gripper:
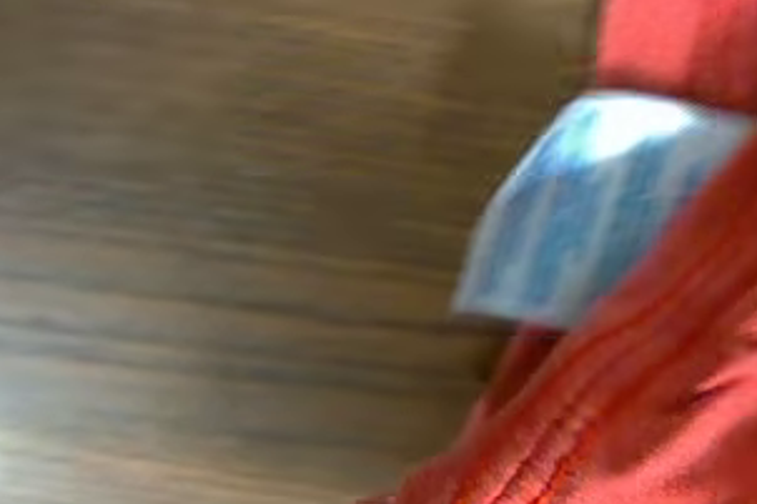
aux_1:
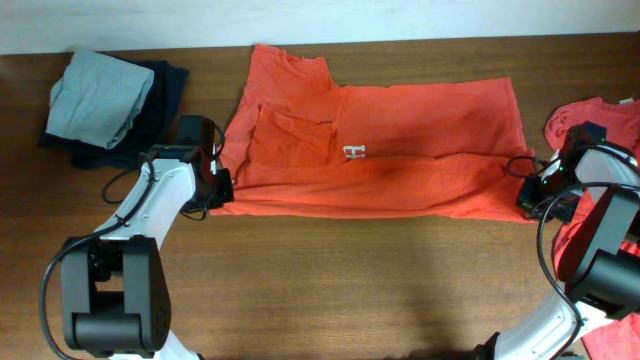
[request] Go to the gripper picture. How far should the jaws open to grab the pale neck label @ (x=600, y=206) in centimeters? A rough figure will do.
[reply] Somewhere near 2 centimetres.
